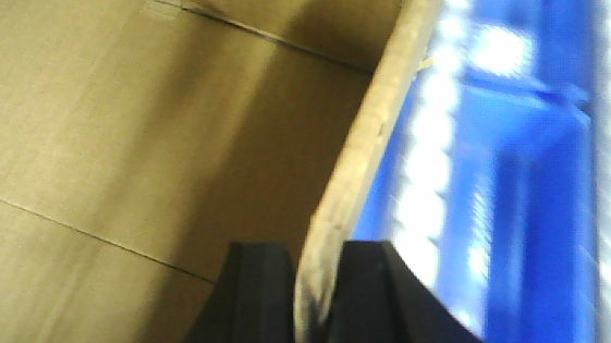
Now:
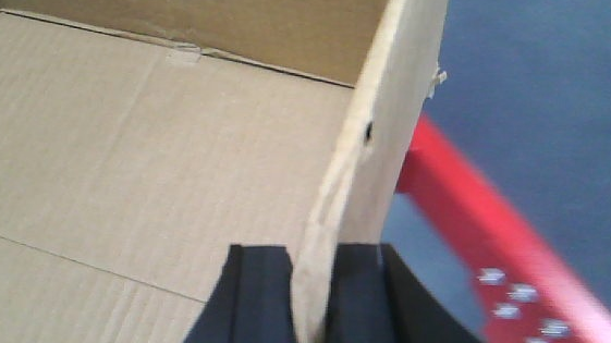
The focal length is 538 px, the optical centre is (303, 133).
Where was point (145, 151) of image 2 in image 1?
[117, 102]
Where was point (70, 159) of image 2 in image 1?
[35, 104]
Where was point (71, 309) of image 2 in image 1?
[33, 262]
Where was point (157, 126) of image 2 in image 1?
[131, 76]
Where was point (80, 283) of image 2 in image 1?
[42, 236]
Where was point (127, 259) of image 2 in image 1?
[94, 214]
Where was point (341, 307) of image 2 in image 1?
on the gripper
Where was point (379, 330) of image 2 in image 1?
on the gripper
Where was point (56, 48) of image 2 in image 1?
out of view
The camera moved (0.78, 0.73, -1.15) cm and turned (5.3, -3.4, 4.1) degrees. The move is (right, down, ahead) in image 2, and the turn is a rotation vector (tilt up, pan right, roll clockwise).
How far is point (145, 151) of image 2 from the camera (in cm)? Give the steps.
Same point in image 1: (117, 102)
Lens distortion: small
Without the rotation = (117, 102) rotated by (-5.3, 3.4, -4.1) degrees = (152, 164)
Disparity in y = 164 - 151 = 13 px
Pixels from centre = 164 - 133 = 31 px
Depth = (focal length * move down - pixels from centre * move ahead) / disparity = (538 * 0.73 - 31 * (-1.15)) / 13 = (392.74 - (-35.65)) / 13 = 428.39 / 13 = 33.0 cm
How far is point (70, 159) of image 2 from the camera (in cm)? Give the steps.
Same point in image 1: (35, 104)
Lens distortion: small
Without the rotation = (35, 104) rotated by (-5.3, 3.4, -4.1) degrees = (74, 172)
Disparity in y = 172 - 159 = 13 px
Pixels from centre = 172 - 133 = 39 px
Depth = (focal length * move down - pixels from centre * move ahead) / disparity = (538 * 0.73 - 39 * (-1.15)) / 13 = (392.74 - (-44.85)) / 13 = 437.59 / 13 = 33.7 cm
